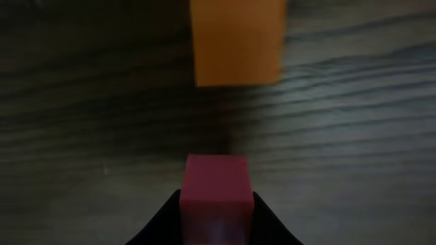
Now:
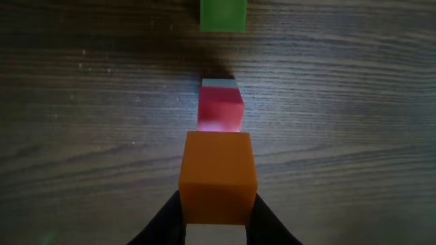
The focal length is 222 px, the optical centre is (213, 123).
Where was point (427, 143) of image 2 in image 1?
out of view
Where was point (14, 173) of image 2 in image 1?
out of view
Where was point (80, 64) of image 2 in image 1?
out of view
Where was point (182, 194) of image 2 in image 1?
on the gripper
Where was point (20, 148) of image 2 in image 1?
out of view
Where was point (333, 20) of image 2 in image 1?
out of view
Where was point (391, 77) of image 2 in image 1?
out of view
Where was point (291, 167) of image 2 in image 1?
[402, 65]
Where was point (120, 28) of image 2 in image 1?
out of view
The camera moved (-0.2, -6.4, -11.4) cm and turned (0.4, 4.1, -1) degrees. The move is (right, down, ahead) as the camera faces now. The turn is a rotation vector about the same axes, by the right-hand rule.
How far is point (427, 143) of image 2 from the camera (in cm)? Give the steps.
Same point in image 1: out of view, so can't triangulate
Depth by eye ≈ 20.2 cm
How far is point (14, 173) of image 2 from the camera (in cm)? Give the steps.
Same point in image 1: out of view, so can't triangulate
Depth by eye ≈ 20.4 cm
